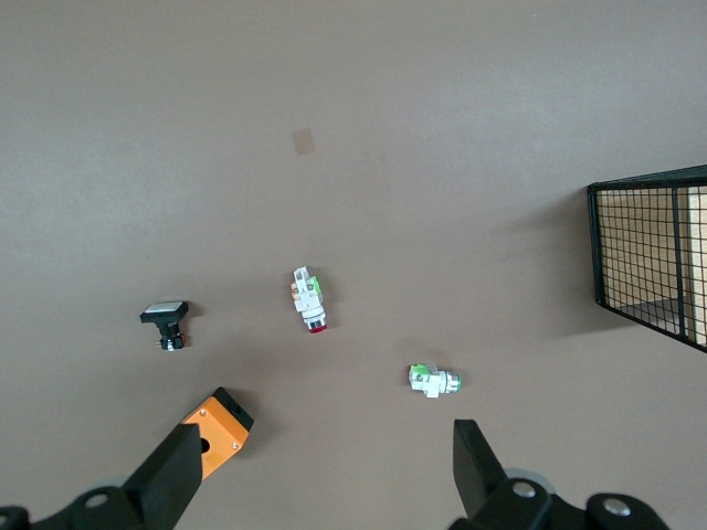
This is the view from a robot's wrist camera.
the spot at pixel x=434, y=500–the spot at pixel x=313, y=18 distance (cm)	65.7
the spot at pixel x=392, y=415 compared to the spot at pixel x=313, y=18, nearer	spot at pixel x=313, y=18
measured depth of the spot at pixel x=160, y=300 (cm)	56.4
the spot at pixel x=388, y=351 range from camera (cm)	57.1
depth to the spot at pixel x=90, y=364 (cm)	58.1
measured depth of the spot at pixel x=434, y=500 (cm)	60.8
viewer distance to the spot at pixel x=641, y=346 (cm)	56.4
